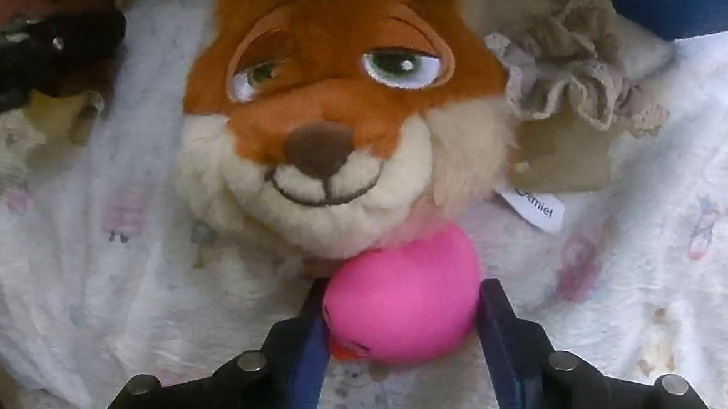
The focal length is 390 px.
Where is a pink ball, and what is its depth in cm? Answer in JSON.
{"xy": [403, 304], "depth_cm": 9.7}
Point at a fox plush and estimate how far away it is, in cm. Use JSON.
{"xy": [347, 118], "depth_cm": 8.0}
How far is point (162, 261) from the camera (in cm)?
12.3
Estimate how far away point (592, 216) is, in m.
0.129
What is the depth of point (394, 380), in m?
0.120
